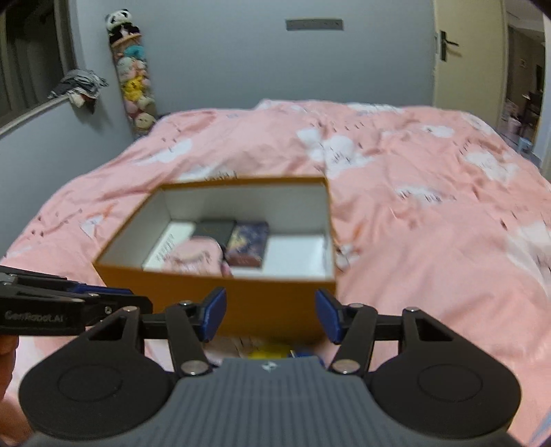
Does this frame include the box? Reply YES or NO.
YES
